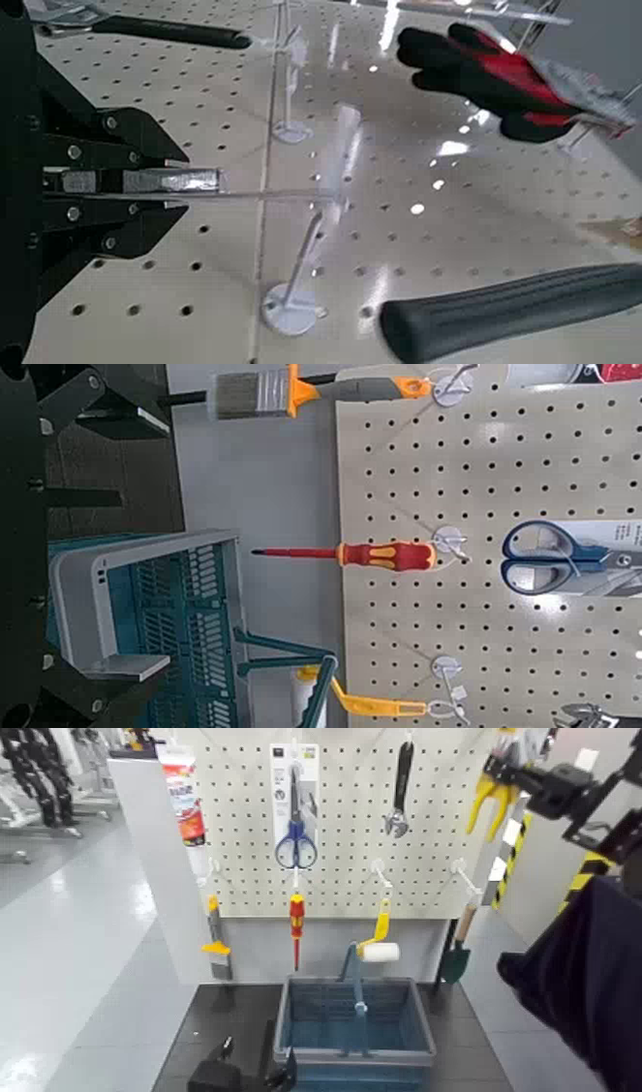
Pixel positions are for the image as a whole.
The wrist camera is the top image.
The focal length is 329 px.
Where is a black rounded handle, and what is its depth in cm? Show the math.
Position in the image: (515, 311)
Edges: (507, 282), (517, 334)
Span in pixels = √((517 − 507)² + (334 − 282)²) = 53 px
True span ≈ 2.1 cm
Distance from the camera = focal length × true span ÷ span in pixels = 329 × 2.1 ÷ 53 = 13.0 cm
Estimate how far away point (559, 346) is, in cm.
21.4
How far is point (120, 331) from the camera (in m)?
0.179
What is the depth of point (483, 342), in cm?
12.0
